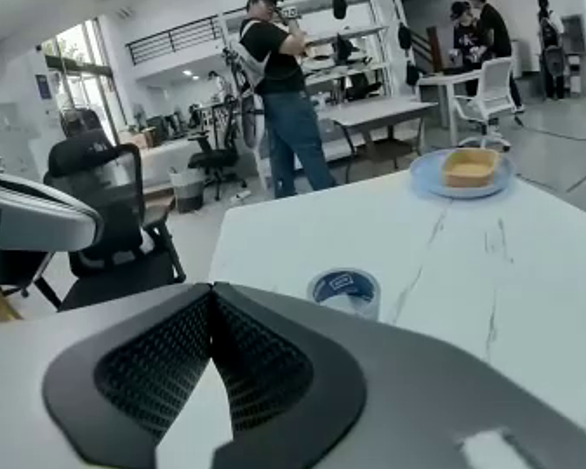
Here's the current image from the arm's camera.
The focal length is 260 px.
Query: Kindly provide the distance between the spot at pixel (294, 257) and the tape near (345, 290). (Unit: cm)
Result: 13 cm.
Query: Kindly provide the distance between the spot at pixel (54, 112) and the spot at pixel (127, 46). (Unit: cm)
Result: 189 cm.
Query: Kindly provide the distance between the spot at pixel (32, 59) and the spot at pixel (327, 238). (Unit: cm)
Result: 528 cm.
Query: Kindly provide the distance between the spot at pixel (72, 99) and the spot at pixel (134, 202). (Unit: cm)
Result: 471 cm.
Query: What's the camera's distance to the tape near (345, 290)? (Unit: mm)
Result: 406 mm.
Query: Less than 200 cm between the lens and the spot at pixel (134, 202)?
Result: Yes.
